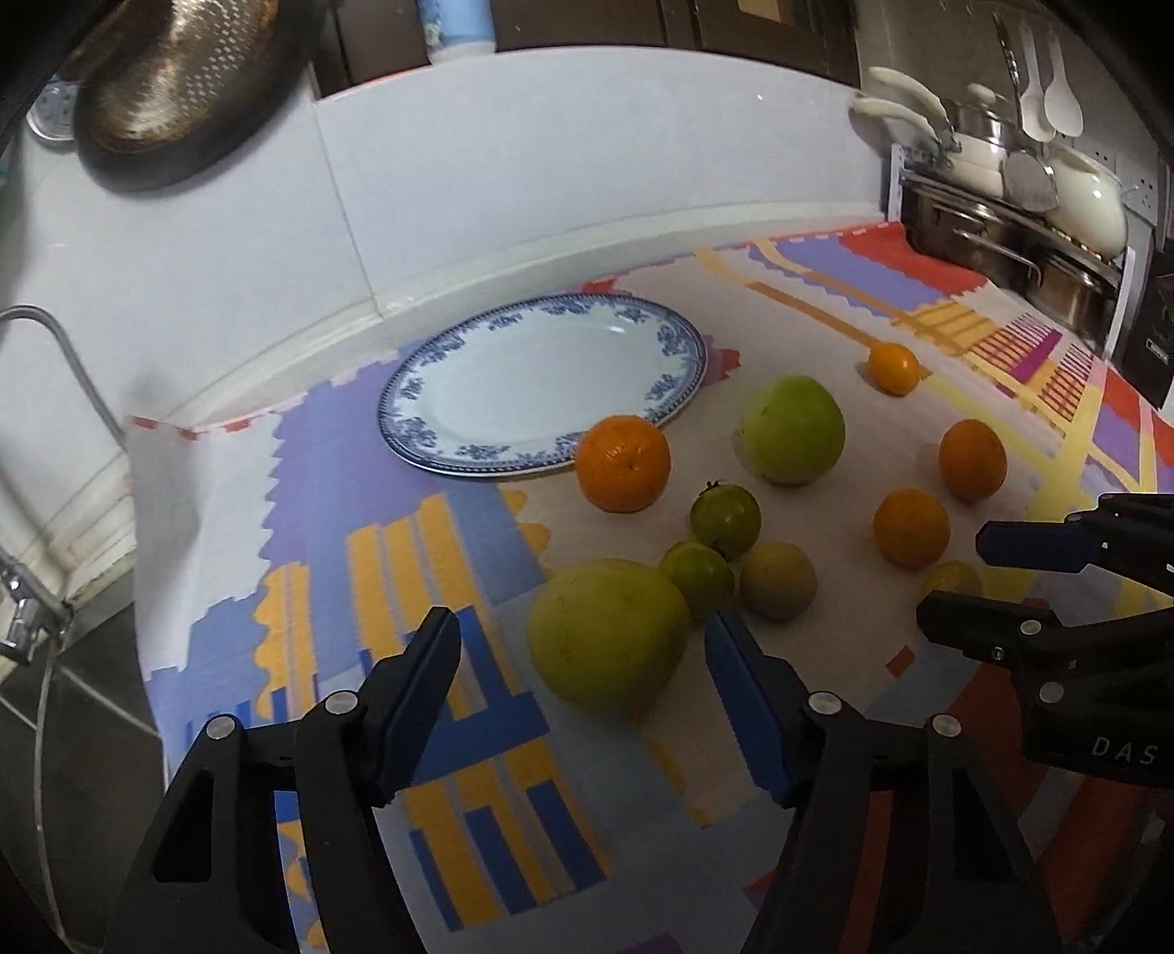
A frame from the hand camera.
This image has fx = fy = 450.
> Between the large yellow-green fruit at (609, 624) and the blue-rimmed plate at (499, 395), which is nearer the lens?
large yellow-green fruit
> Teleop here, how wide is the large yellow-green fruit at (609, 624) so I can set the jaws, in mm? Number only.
45
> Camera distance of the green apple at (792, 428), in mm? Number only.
170
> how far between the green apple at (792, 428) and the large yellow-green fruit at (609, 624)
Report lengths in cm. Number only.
11.4
